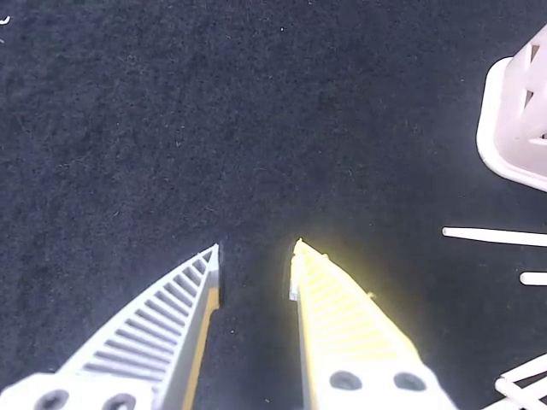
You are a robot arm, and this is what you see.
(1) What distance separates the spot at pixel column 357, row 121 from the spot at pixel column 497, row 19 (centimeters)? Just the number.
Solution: 10.7
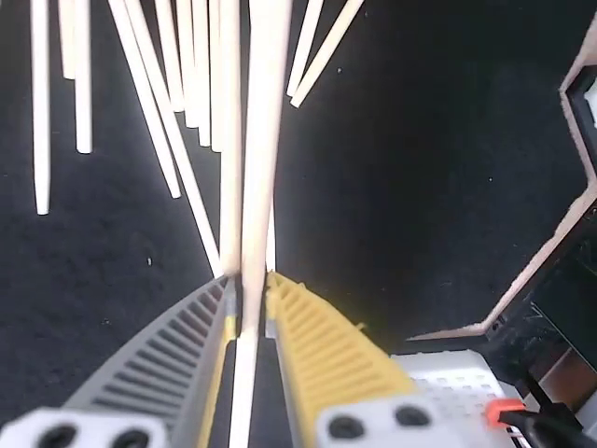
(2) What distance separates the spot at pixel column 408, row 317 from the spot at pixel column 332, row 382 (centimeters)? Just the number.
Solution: 17.1
